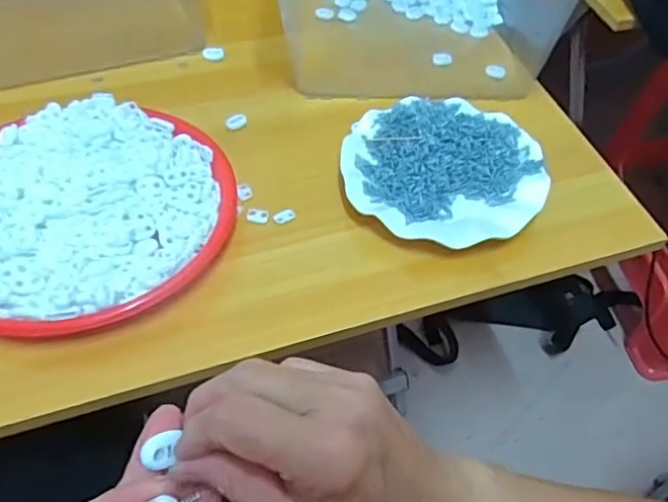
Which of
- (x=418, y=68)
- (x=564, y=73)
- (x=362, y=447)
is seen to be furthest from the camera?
(x=564, y=73)

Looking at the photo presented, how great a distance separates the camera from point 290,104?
0.611m

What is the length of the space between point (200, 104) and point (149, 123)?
8.1 centimetres

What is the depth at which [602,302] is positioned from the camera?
3.231ft

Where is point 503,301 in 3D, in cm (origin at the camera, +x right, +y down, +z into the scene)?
(28.7, 8.6, 96.8)

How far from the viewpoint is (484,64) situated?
2.107 feet

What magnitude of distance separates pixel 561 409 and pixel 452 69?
0.609m

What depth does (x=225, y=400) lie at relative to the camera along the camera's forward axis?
232 mm

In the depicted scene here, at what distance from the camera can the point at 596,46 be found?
1.020 m

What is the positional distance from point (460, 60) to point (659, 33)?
288mm

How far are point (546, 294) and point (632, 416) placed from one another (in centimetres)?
25.5

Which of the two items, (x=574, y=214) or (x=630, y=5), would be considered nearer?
(x=574, y=214)

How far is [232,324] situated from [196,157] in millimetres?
148

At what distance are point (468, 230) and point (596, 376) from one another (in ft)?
2.046

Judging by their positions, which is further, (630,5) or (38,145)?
(630,5)

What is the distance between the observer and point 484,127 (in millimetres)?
555

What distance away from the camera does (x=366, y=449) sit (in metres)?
0.220

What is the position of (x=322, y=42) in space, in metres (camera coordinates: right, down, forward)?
(-0.010, -0.225, 0.657)

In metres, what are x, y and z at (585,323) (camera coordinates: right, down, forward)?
(0.439, 0.127, 0.985)

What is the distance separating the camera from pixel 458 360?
0.943 meters

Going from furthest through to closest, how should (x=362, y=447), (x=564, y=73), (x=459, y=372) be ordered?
(x=564, y=73) > (x=459, y=372) > (x=362, y=447)

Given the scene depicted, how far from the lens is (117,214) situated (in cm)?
48.0

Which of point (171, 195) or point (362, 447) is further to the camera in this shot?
point (171, 195)
